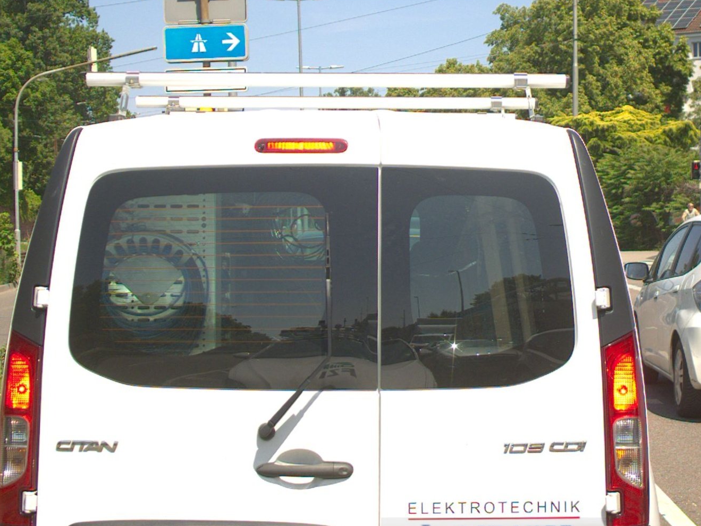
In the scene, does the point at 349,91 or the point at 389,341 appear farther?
the point at 349,91

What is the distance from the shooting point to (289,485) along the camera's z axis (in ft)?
14.7

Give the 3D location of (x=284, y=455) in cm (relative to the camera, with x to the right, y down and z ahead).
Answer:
(-16, 46, 444)

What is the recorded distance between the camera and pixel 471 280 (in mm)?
5253

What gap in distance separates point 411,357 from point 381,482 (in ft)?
1.06

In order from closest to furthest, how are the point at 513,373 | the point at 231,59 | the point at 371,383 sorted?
the point at 371,383 → the point at 513,373 → the point at 231,59

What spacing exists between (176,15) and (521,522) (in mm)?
22324

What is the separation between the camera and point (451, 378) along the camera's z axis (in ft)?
14.5

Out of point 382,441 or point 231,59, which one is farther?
point 231,59

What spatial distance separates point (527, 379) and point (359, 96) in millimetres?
846

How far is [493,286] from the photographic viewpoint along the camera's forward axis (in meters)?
5.03

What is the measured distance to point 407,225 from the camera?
4.55 m

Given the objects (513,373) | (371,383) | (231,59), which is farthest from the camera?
(231,59)

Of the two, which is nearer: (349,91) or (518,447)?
(518,447)

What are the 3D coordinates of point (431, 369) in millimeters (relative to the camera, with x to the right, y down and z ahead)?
(197, 258, 4422)

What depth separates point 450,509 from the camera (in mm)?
4460

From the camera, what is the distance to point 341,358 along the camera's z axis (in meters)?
4.38

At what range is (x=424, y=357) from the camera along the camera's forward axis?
14.5 ft

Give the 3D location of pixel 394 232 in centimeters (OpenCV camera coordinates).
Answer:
(11, -8, 453)

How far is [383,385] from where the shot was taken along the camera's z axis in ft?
14.4

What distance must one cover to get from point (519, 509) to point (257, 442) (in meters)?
0.66

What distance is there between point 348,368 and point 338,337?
0.28 ft

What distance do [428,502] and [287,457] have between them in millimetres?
357
